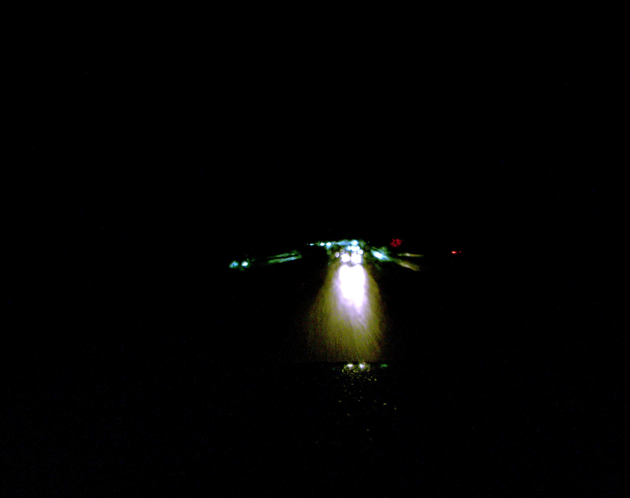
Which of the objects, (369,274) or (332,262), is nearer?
(369,274)

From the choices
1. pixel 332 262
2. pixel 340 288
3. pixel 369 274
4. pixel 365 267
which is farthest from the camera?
pixel 332 262

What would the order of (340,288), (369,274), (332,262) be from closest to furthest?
1. (340,288)
2. (369,274)
3. (332,262)

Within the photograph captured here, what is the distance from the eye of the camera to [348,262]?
2232cm

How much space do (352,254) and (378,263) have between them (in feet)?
9.94

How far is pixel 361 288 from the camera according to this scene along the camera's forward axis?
29.3 feet

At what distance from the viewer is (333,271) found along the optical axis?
603 inches

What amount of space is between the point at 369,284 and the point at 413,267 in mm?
2885

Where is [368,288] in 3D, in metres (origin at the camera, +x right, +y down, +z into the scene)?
(2.14, 1.49, 9.04)

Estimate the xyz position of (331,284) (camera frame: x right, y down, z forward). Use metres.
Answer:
(0.71, 1.53, 10.39)

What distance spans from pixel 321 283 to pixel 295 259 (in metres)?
14.9

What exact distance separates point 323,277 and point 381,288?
162 inches

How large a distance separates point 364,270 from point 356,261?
7229 mm

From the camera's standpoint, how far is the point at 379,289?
8.84 metres

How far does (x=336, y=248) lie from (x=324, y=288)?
51.2 meters

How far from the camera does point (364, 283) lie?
10.2 meters

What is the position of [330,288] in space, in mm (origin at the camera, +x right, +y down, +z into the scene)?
(612, 1526, 9206)

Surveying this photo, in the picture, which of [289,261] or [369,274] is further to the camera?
[289,261]

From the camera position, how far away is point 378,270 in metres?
15.8

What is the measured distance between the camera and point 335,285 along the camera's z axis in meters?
9.89

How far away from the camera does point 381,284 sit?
9952mm

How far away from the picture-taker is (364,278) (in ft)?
38.3
